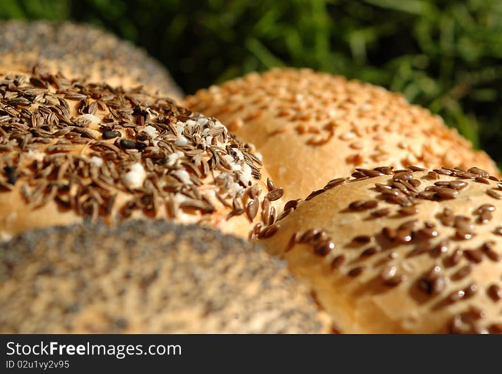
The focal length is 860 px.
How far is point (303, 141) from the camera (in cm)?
17.8
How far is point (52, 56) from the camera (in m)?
0.209
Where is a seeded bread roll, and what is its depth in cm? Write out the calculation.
Location: (330, 128)
Edge pixels: (186, 103), (494, 164)
Size in the image = sqrt((494 - 186)^2 + (164 - 103)^2) = 314 px
Physical size ≈ 6.8 cm
Depth = focal length * physical size / size in the image = 860 * 6.8 / 314 = 18.6 cm
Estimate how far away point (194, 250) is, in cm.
13.8
